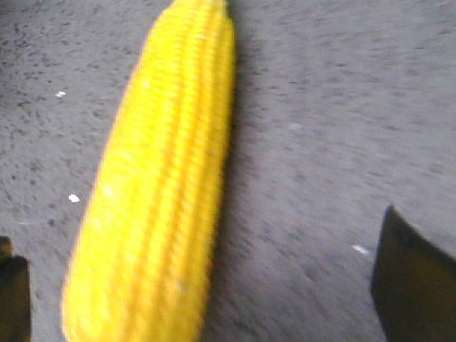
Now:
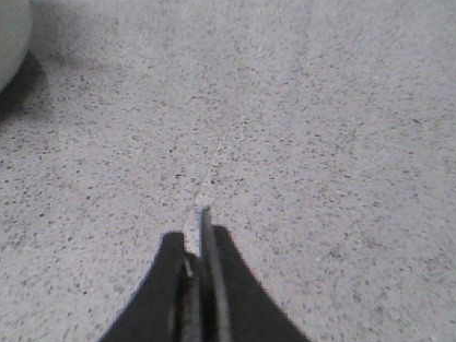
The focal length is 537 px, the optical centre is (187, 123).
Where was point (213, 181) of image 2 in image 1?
hidden
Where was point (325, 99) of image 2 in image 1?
[344, 1]
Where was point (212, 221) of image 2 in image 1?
hidden
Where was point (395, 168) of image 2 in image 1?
[451, 99]
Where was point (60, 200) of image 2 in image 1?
[17, 229]
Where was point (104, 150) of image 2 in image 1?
[61, 140]
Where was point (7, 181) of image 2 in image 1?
out of view
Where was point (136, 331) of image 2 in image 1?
on the gripper
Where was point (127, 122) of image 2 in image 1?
[84, 91]
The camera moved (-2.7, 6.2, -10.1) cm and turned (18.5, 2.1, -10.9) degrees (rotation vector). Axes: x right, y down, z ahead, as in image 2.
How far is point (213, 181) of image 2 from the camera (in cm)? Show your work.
Match in image 1: hidden, so can't triangulate
Depth by eye ≈ 33.2 cm
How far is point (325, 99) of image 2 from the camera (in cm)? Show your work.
Match in image 1: (344, 1)
Lens distortion: small
Without the rotation = (344, 1) rotated by (-18.5, -2.1, 10.9) degrees = (325, 205)
Disparity in y = 205 − 99 = 106 px
Pixels from centre = 205 − 123 = 82 px
Depth = (focal length × move down − pixels from centre × move ahead) ÷ disparity = (537 × 6.2 − 82 × (-10.1)) ÷ 106 = (3329.4 − (-828.2)) ÷ 106 = 4157.6 ÷ 106 = 39.2 cm
